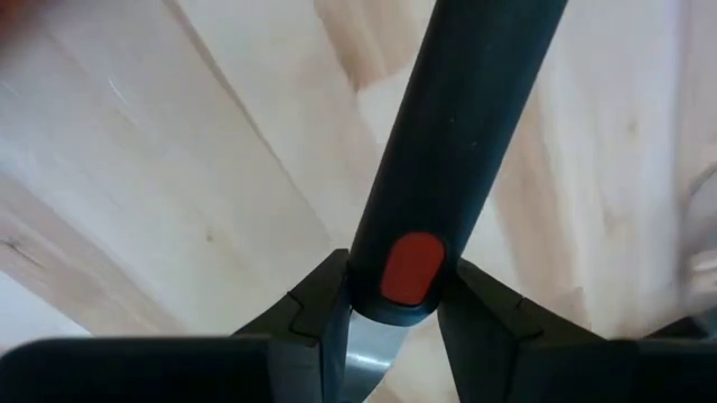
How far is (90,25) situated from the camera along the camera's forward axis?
0.421 feet

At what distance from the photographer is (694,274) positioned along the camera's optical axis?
262 millimetres

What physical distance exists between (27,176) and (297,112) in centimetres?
11.3

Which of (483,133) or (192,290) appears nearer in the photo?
(483,133)

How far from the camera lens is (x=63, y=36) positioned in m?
0.128

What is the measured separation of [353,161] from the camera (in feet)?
0.572

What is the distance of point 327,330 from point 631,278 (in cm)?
28.2

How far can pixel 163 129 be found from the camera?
150 mm

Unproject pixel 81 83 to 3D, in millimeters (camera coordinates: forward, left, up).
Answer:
(136, 105, 45)

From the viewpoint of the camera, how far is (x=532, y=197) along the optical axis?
20.7 centimetres

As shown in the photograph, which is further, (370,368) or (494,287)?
(370,368)

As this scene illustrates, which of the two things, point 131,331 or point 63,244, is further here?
point 131,331

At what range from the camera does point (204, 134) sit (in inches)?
6.08

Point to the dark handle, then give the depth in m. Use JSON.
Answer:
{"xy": [459, 147], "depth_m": 0.075}

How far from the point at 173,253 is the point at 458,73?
0.531 feet

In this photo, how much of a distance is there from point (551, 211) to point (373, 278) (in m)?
0.170

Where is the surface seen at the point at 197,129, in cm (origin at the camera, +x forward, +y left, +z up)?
(15.3, 6.8, 3.1)

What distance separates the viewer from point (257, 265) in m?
0.191
